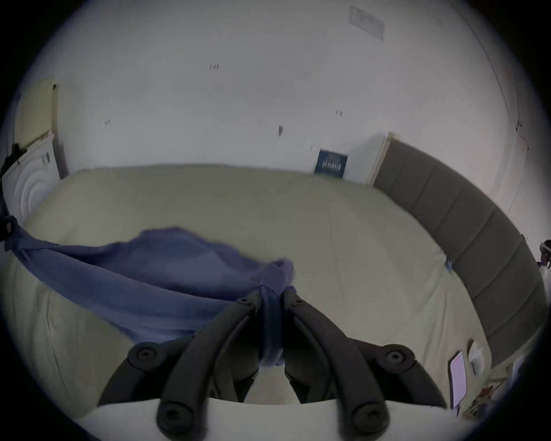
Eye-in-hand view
For this image, determine the depth of the spot at pixel x=338, y=145. No need to be exact. Say it as you would aloud.
Seventy-five centimetres.
Determine whether the spot at pixel x=368, y=217 is positioned at a distance of less than 120 centimetres from the camera. Write 1 for yes and 0 for no.
1
depth of the spot at pixel x=227, y=253
No need to be exact. Say it as you would aloud.
Twenty-seven centimetres.
which is deeper the spot at pixel x=322, y=275 or the spot at pixel x=251, y=117
The spot at pixel x=251, y=117.
Order the spot at pixel x=311, y=282 and the spot at pixel x=408, y=233 by distance to the camera: which is closest?
The spot at pixel x=311, y=282.
